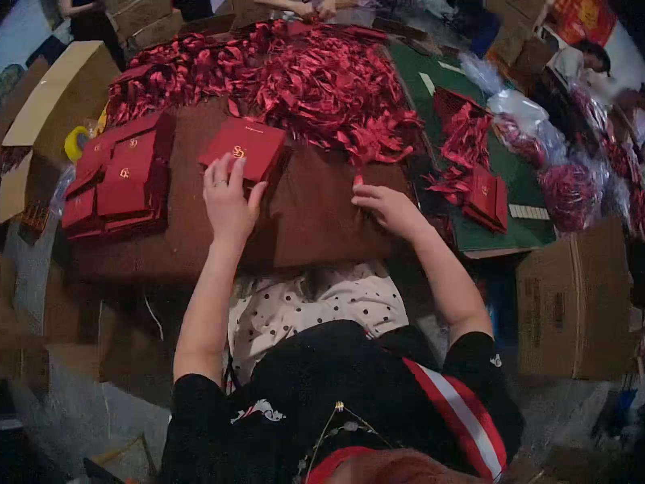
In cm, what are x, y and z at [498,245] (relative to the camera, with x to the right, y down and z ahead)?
(44.2, 0.8, 50.8)

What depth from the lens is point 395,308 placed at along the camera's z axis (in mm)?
556

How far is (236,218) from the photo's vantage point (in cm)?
36.9

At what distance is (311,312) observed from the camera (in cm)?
50.9

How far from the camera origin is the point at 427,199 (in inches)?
20.47

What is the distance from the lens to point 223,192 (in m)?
0.362

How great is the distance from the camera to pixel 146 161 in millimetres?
402

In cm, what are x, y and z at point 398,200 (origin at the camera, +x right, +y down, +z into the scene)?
(14.2, -7.7, 44.2)

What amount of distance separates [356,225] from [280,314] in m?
0.250

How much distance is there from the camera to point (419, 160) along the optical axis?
1.799 ft

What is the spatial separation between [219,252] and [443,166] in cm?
53.0

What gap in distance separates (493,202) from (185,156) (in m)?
0.779

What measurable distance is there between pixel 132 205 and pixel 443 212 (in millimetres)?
678

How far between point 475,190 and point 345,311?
422mm

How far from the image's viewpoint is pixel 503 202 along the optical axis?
504 millimetres

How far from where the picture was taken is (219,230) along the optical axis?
36.0 cm

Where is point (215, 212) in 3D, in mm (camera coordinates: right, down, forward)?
(-166, -47, 361)
